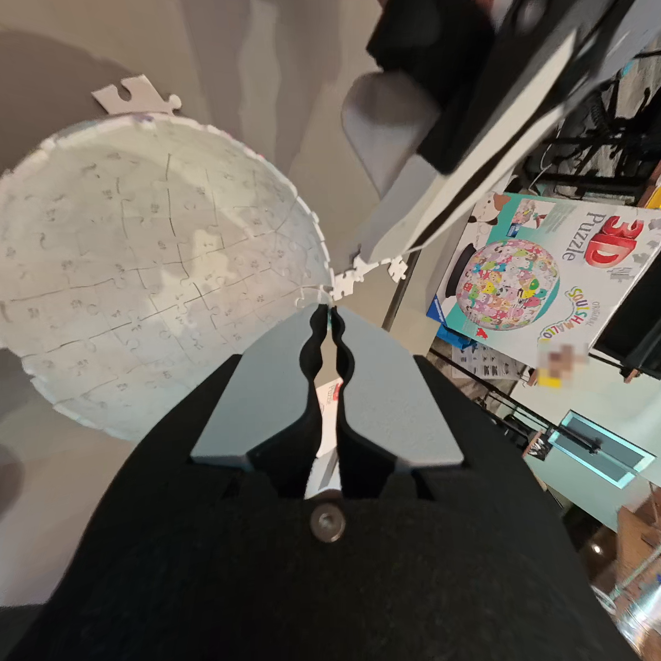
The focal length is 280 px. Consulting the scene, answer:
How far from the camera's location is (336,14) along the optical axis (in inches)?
6.94

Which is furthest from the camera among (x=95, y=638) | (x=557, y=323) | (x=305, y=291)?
(x=557, y=323)

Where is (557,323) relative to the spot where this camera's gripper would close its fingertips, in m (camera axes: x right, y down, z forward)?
(0.268, 0.002, 0.184)

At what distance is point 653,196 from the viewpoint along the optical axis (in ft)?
4.795

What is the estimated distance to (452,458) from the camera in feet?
0.209

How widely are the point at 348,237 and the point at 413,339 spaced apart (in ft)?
0.814

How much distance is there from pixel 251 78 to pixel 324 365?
25.8 cm

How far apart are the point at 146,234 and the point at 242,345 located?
0.260 feet

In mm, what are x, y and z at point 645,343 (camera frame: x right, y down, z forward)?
(1177, 48, 1036)

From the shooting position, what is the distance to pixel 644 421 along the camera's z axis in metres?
4.231

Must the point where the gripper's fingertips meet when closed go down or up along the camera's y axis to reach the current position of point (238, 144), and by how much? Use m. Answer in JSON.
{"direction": "up", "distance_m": 0.059}

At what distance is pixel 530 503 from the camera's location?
0.056m

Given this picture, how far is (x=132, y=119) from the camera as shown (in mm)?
87

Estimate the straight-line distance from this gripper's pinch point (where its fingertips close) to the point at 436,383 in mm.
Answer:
72

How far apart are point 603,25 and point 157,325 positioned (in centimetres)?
20.7

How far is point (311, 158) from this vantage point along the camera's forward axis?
209mm

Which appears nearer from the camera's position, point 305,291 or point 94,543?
point 94,543

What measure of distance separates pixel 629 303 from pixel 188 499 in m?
1.580

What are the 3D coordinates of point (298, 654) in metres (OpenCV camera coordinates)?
(-0.004, 0.043, 0.036)

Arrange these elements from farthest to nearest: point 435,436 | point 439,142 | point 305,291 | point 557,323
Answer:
point 557,323 → point 305,291 → point 439,142 → point 435,436

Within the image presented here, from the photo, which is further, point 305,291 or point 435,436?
point 305,291

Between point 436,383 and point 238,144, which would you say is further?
point 238,144

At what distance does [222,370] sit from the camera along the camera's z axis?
0.285ft

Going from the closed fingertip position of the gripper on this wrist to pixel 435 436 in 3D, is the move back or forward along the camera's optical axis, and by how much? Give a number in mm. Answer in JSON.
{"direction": "back", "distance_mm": 74}

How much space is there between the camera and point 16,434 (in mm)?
167

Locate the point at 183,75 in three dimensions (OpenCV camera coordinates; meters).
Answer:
(-0.076, -0.133, 0.144)

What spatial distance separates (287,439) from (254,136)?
190 mm
